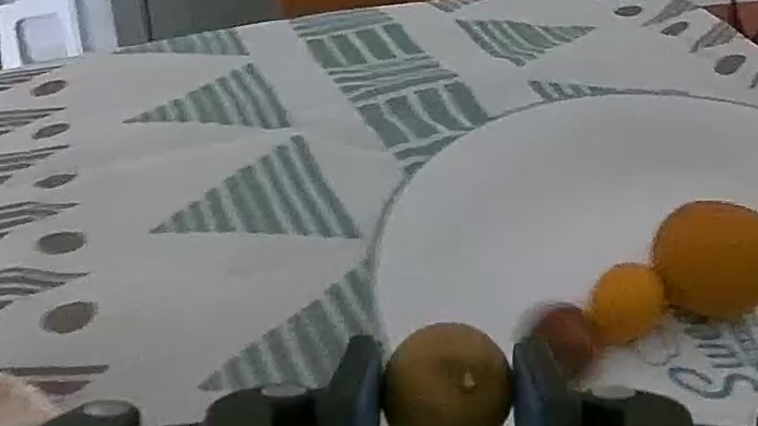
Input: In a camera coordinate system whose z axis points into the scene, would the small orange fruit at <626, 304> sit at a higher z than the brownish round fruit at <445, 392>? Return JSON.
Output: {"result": "yes"}
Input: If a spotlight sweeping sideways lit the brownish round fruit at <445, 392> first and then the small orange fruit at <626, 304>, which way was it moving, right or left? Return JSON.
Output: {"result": "right"}
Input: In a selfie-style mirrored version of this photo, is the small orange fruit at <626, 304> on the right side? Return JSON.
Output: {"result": "no"}
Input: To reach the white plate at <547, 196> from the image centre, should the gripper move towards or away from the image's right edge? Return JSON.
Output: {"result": "towards"}
